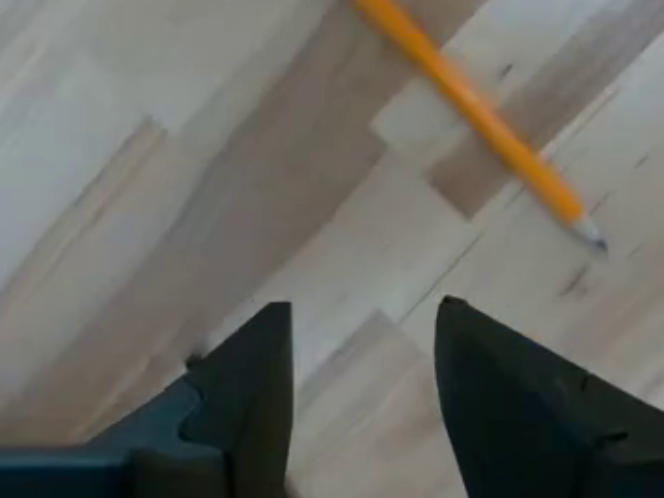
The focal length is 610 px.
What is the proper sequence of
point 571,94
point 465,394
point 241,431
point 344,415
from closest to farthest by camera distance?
point 241,431 < point 465,394 < point 571,94 < point 344,415

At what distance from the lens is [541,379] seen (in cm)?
7.5

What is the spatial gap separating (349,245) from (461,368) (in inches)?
4.46

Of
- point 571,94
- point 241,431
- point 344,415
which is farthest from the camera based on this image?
point 344,415

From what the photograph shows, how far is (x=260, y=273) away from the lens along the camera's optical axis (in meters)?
0.207

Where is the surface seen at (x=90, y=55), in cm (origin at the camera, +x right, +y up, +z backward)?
(-8.2, 6.6, -20.1)

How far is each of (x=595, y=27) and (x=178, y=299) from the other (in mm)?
163

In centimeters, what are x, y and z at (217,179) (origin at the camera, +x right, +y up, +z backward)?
(-3.9, 2.3, -20.4)

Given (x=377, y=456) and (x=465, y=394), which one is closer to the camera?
(x=465, y=394)

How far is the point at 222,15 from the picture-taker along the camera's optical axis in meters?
0.195

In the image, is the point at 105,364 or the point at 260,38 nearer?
the point at 260,38

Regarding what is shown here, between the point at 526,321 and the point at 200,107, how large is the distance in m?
0.130

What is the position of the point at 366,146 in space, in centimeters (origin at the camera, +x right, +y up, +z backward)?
(1.1, 3.4, -19.7)

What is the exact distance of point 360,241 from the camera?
0.202 m

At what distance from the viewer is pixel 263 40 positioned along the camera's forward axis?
0.638 feet

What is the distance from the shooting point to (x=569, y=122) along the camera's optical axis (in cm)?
19.0

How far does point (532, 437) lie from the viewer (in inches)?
2.80

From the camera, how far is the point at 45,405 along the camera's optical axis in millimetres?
223

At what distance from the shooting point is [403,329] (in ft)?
0.674

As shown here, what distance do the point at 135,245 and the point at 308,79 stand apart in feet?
0.272

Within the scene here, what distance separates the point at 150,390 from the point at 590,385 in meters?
0.177

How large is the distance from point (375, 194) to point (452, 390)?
0.363 feet

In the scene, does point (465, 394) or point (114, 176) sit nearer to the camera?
point (465, 394)
